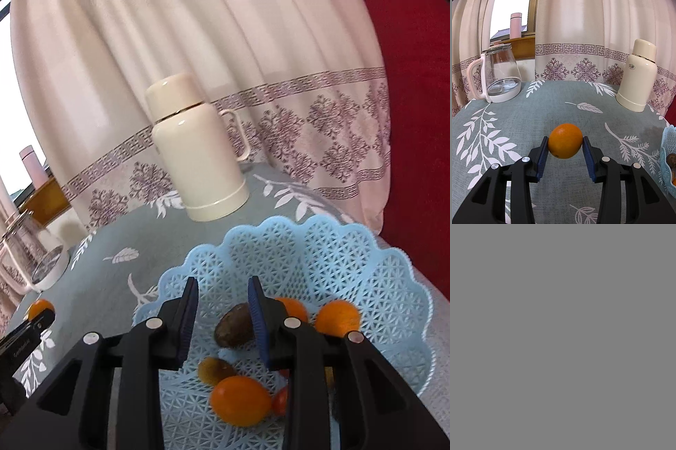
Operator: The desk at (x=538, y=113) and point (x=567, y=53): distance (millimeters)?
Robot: 341
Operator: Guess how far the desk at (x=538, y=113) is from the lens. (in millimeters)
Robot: 268
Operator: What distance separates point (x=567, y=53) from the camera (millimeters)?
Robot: 444
